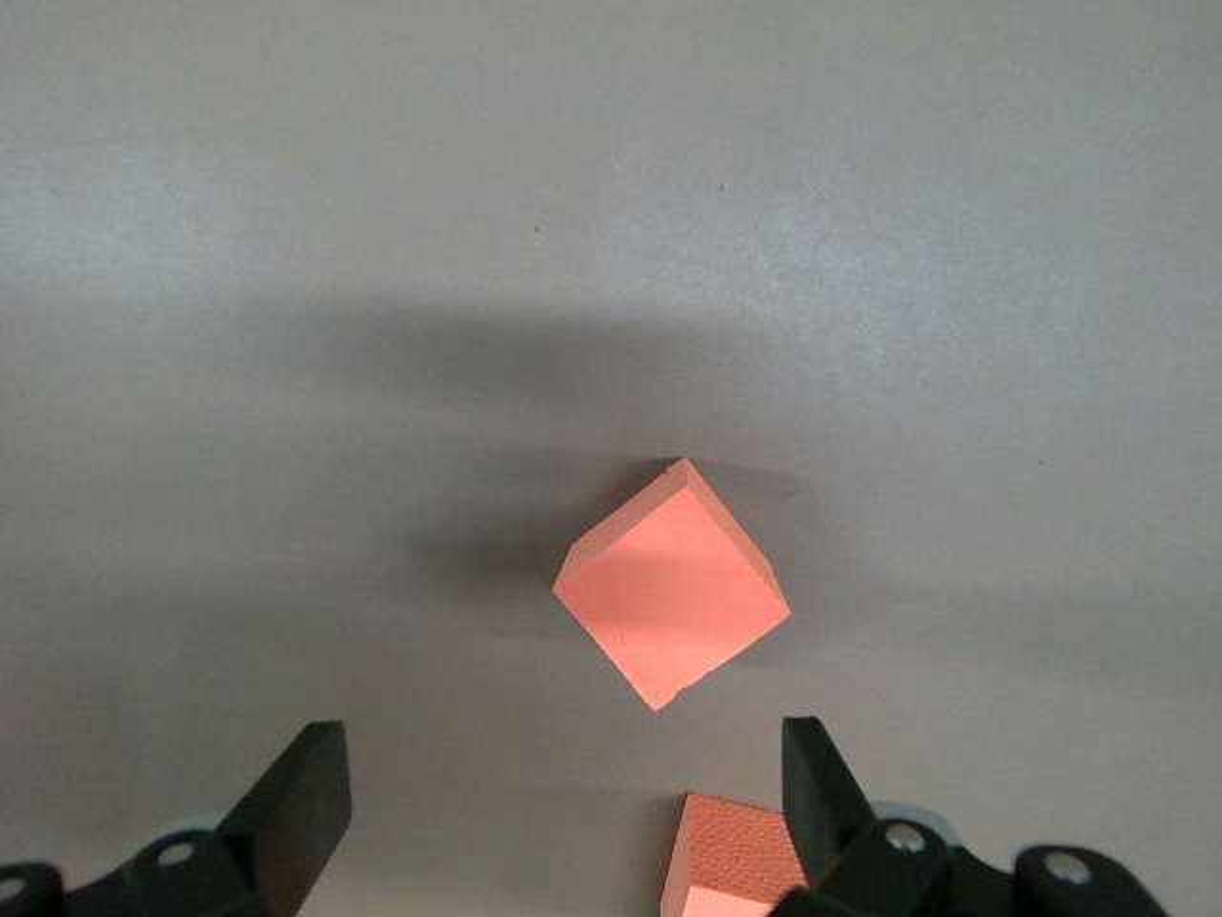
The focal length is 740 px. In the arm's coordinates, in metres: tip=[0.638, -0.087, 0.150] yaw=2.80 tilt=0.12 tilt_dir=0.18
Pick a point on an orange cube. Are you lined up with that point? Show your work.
Orange cube: at (669, 583)
Where the gripper would land: (609, 584)
Offset right in the picture ≈ 0.020 m
Offset up in the picture ≈ 0.001 m
Picture right, in the arm's axes = (cos(yaw), sin(yaw)) = (cos(2.80), sin(2.80)) = (-0.942, 0.335)
Picture up, in the arm's axes = (-sin(yaw), cos(yaw)) = (-0.335, -0.942)
Move = offset right * picture right + offset up * picture up = 0.020 * (-0.942, 0.335) + 0.001 * (-0.335, -0.942) = (-0.019, 0.006) m
Goal = tip + move = (0.638, -0.087) + (-0.019, 0.006) = (0.619, -0.081) m
Distance to move = sqrt((-0.019)^2 + 0.006^2) = 0.01992 m
Lined up (within 0.02 m)? 0.01992 < 0.02, so yes
